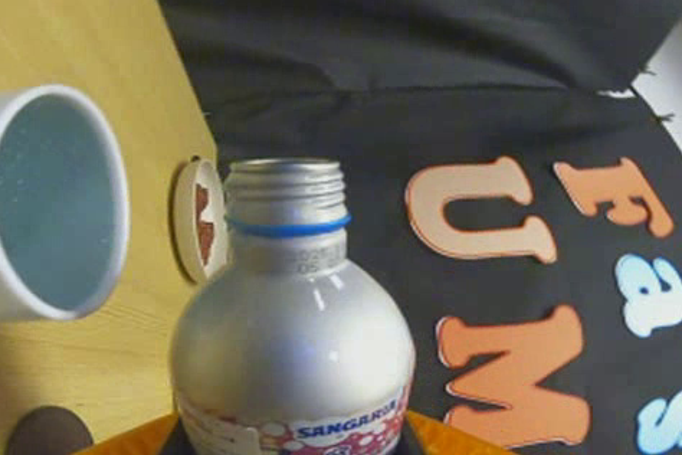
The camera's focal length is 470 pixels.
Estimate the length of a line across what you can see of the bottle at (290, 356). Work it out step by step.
Real span ≈ 6.0 cm
Endpoints: (175, 333), (409, 381)
Span in pixels = √((409 - 175)² + (381 - 333)²) = 239 px
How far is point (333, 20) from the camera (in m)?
0.756
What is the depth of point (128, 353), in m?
0.404
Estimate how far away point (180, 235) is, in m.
0.560
